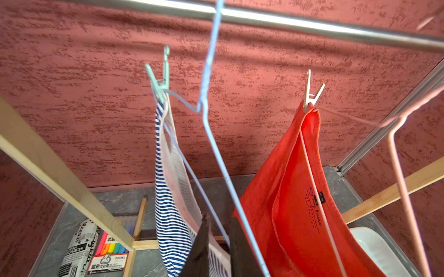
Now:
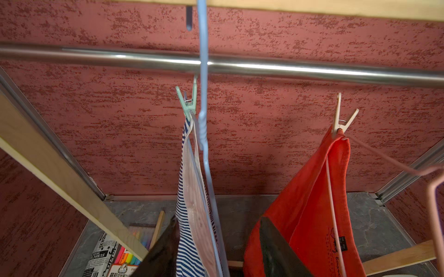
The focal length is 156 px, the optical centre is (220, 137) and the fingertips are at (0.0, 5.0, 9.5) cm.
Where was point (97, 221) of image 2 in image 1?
[79, 204]
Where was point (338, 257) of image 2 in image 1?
[318, 209]
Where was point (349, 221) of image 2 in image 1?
[324, 179]
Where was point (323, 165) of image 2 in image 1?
[297, 137]
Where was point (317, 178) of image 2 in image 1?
[293, 149]
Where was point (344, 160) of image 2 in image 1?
[316, 129]
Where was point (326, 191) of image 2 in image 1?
[302, 158]
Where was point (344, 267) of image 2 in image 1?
[325, 215]
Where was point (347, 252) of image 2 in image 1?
[326, 203]
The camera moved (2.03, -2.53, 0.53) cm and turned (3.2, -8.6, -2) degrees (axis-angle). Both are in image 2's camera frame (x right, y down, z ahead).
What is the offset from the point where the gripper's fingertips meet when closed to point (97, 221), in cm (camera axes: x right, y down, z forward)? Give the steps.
Match in image 1: (79, 204)
Lens distortion: small, but non-square pixels can throw off triangulation
Depth by eye ≈ 24.6 cm
Right of the camera ≈ -19.5 cm
Down from the camera ≈ 12.5 cm
From the fingertips = (right, down, depth) − fingertips = (-19.5, 12.5, 24.6) − (0.0, 5.0, 9.5) = (-19.5, 7.5, 15.1) cm
Would closing now pinch that exact spot? no
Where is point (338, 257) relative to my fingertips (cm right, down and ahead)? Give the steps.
Match in image 1: (318, 209)
Lens distortion: small
Corrected for the turn = (318, 209) rotated by (-3.2, 8.6, 2) degrees = (355, 234)
Disparity in y = 234 − 257 = -23 px
Pixels from centre = 234 − 137 = 97 px
Depth = (focal length × move down − pixels from centre × move ahead) / disparity = (156 × (-2.53) − 97 × 0.53) / (-23) = (-394.68 − 51.41) / (-23) = -446.09 / (-23) = 19.4 cm
Right of the camera ≈ 14.8 cm
Down from the camera ≈ 14.1 cm
From the fingertips = (right, down, depth) − fingertips = (14.8, 14.1, 19.4) − (0.0, 5.0, 9.5) = (14.8, 9.1, 9.9) cm
Would closing now pinch that exact spot? no
